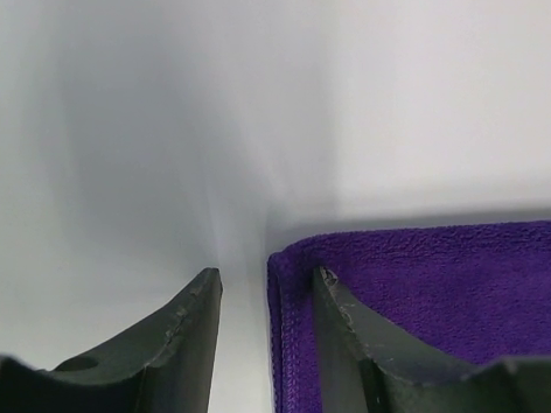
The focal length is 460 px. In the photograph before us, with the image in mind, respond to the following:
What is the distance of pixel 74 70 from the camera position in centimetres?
13.0

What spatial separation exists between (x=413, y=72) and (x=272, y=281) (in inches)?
3.29

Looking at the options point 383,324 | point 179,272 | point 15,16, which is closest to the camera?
point 383,324

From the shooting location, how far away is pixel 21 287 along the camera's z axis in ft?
0.463

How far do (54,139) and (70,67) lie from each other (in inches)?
0.86

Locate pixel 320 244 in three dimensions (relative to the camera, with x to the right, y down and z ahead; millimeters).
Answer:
(15, 13, 150)

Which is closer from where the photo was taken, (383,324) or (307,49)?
(383,324)

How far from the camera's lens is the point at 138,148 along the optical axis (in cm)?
13.8

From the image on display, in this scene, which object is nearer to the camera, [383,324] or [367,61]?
[383,324]

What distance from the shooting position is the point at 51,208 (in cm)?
13.7

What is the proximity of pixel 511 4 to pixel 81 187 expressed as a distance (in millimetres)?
152

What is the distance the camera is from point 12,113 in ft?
0.426

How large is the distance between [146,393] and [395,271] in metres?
0.113

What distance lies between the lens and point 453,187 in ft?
0.524

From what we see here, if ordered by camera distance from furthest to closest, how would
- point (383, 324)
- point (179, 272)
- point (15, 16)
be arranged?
1. point (179, 272)
2. point (15, 16)
3. point (383, 324)

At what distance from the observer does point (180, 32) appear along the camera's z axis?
13.3cm

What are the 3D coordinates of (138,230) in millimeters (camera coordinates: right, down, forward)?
(-45, 8, 144)

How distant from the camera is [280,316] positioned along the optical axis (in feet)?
0.509

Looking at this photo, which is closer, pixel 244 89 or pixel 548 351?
pixel 244 89

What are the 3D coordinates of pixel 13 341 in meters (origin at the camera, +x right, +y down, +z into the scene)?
(-0.087, 0.045, 0.144)

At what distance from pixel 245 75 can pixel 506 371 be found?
12.1 centimetres

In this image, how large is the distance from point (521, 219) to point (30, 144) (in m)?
0.170

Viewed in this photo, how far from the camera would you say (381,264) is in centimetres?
15.6
